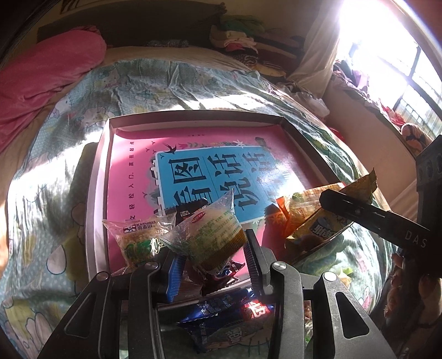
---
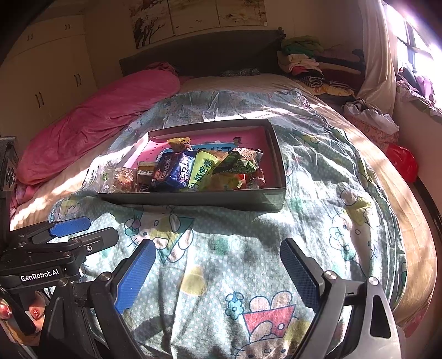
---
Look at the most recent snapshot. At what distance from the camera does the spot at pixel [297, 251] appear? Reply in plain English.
Estimated at 90mm.
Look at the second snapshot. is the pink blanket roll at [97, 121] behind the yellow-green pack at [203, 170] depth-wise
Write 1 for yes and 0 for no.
1
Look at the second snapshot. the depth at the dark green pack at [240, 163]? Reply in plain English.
The camera is 195mm from the dark green pack at [240, 163].
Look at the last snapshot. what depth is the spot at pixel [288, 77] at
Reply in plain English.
About 1278mm from the camera.
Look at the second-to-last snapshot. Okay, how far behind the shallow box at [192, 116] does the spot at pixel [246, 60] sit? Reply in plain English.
That's about 919mm.
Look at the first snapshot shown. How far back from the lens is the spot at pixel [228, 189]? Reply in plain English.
Its depth is about 190mm.
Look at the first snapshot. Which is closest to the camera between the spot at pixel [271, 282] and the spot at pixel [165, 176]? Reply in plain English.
The spot at pixel [271, 282] is in front.
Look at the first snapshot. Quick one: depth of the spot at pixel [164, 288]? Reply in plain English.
66mm or so.
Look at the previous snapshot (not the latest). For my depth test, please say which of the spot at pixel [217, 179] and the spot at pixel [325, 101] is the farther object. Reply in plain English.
The more distant is the spot at pixel [325, 101].
